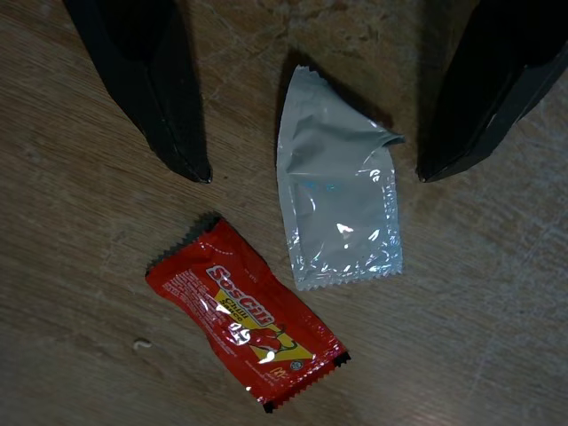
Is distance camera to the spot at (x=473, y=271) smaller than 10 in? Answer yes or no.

Yes

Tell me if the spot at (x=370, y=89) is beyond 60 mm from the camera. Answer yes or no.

Yes

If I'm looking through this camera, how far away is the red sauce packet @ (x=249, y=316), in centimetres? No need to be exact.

Approximately 12 cm.

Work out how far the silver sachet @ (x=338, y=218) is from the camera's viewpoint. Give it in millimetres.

Estimated at 108 mm.

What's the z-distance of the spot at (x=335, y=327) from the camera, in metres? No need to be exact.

0.13 m from the camera.

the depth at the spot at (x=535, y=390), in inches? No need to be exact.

I'd estimate 6 in.

